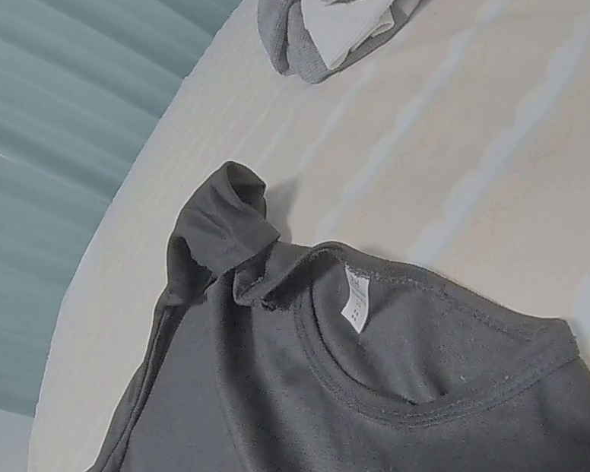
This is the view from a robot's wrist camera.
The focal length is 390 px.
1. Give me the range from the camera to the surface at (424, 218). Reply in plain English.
Measured from the camera, the surface at (424, 218) is 18.9 cm away.
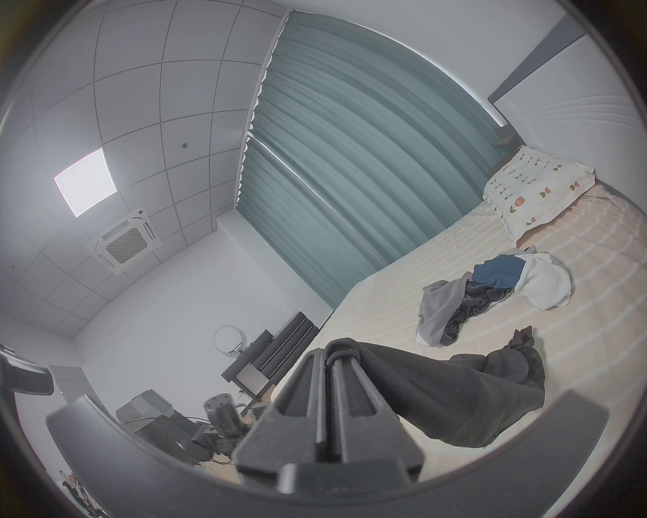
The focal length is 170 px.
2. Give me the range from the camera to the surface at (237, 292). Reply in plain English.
Measured from the camera, the surface at (237, 292) is 297.6 cm away.
